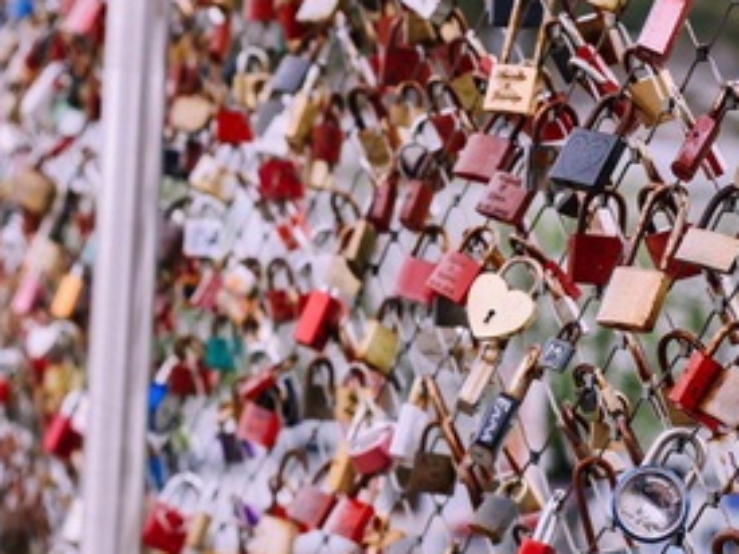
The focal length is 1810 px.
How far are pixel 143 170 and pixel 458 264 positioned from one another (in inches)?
28.7

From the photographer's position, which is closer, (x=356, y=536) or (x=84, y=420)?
(x=356, y=536)

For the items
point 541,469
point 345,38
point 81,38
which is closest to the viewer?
point 541,469

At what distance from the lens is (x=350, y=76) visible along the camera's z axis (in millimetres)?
1595

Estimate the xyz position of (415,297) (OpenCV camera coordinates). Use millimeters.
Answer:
(35, 16, 1401)

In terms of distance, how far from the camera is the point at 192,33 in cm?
202

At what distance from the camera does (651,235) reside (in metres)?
1.18

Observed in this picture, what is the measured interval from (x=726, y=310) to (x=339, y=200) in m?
0.58

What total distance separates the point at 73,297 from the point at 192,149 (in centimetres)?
27

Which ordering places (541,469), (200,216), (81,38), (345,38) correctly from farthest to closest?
(81,38), (200,216), (345,38), (541,469)

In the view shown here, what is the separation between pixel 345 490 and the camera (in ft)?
4.99

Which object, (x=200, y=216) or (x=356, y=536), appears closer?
(x=356, y=536)

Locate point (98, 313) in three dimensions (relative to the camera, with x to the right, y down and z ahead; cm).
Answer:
(-30, 4, 199)

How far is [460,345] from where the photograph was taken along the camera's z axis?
145cm

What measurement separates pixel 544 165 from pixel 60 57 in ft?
4.21

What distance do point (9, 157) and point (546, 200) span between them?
1.57m

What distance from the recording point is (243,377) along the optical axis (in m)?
1.87

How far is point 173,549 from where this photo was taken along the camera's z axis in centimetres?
191

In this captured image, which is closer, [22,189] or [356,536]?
[356,536]

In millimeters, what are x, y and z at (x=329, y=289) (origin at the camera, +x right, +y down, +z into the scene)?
(-35, 11, 1572)

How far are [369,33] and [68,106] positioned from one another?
925 millimetres

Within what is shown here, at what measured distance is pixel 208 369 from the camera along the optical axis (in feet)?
6.50

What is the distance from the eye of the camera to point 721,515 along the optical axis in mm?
1188
